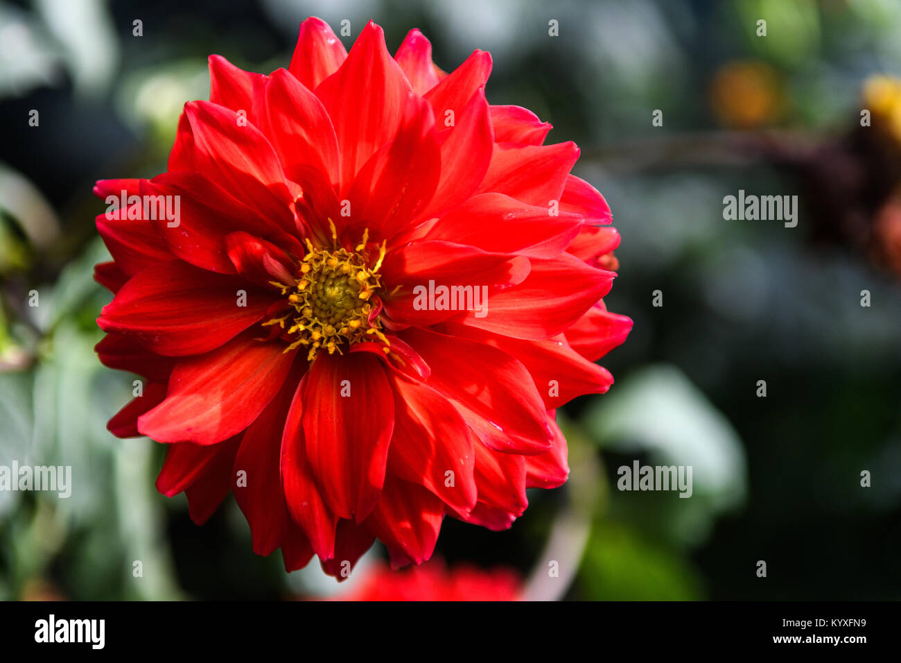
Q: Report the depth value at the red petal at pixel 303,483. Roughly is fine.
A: It's roughly 20 centimeters from the lens.
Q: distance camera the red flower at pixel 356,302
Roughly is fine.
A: Approximately 22 centimeters.
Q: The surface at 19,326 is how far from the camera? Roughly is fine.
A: Somewhere near 27 centimeters.
